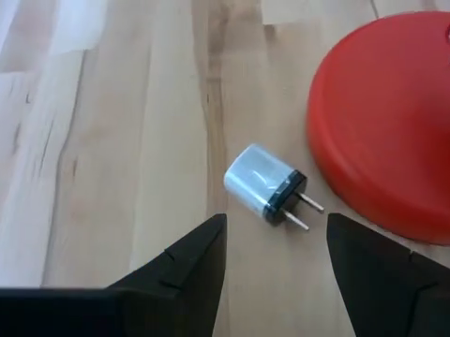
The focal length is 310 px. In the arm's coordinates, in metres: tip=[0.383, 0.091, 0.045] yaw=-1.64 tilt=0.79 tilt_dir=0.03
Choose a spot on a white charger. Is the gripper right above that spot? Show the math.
White charger: pixel (264, 183)
Going straight down, the gripper lands at: (282, 252)
Offset right in the picture ≈ -0.007 m
Offset up in the picture ≈ 0.028 m
Picture right, in the arm's axes = (cos(yaw), sin(yaw)) = (cos(-1.64), sin(-1.64)) = (-0.069, -0.998)
Picture up, in the arm's axes = (-sin(yaw), cos(yaw)) = (0.998, -0.069)
Move = offset right × picture right + offset up × picture up = -0.007 × (-0.069, -0.998) + 0.028 × (0.998, -0.069) = (0.028, 0.005) m
Goal = tip + move = (0.383, 0.091) + (0.028, 0.005) = (0.411, 0.096) m
Distance to move = √(0.028² + 0.005²) = 0.028 m
Lined up (within 0.02 m)? 0.028 ≥ 0.02, so no
